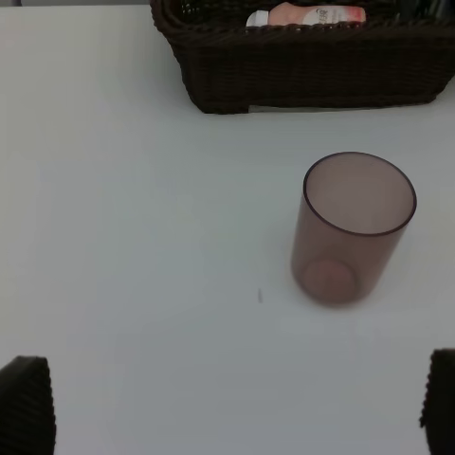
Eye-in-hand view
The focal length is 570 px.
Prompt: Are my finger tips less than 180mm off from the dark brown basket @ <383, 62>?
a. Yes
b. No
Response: b

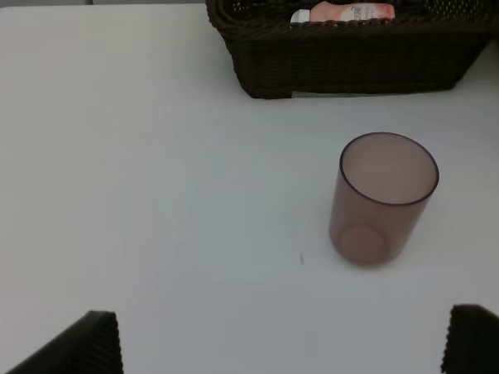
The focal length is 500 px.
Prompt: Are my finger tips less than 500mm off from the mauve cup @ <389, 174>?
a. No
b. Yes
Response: b

